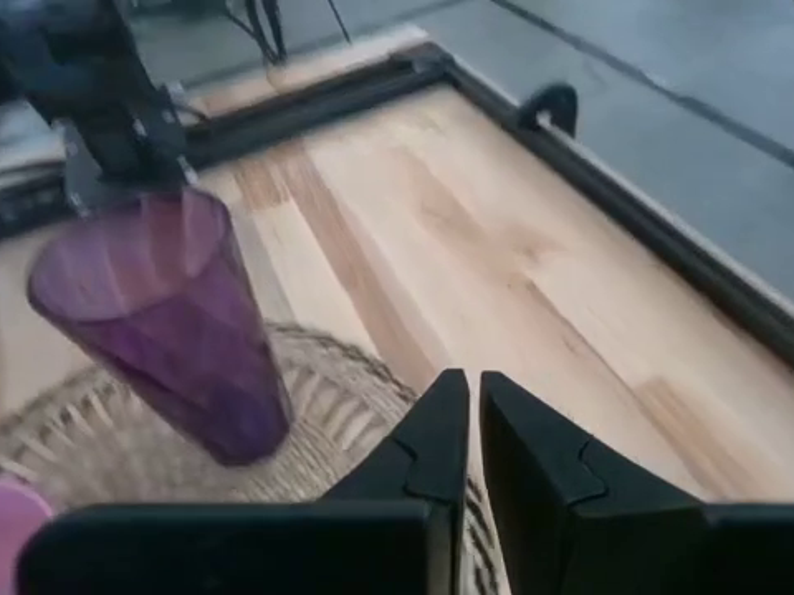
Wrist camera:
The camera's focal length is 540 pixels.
remaining gripper advance to the cup @ (141, 288):
17.0 cm
L/R of the cup @ (141, 288) w.r.t. gripper:
left
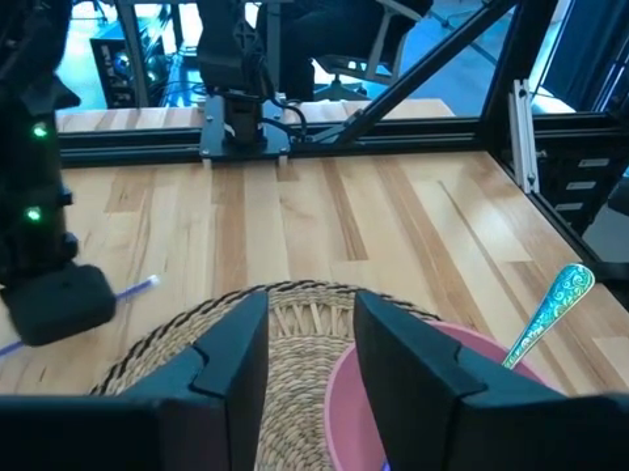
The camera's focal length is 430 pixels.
remaining gripper advance to the thin blue straw:
30.8 cm
L/R of the teal patterned spoon w.r.t. gripper:
right
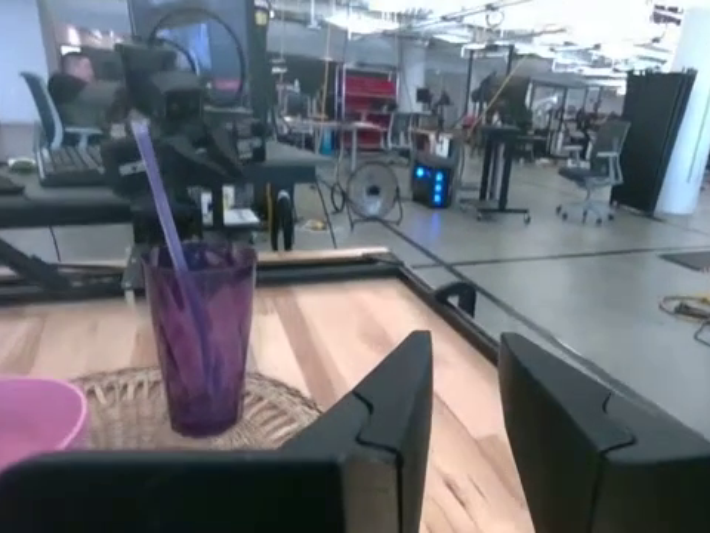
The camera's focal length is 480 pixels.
remaining gripper advance to the blue straw:
23.4 cm
L/R of the purple cup w.r.t. gripper:
left
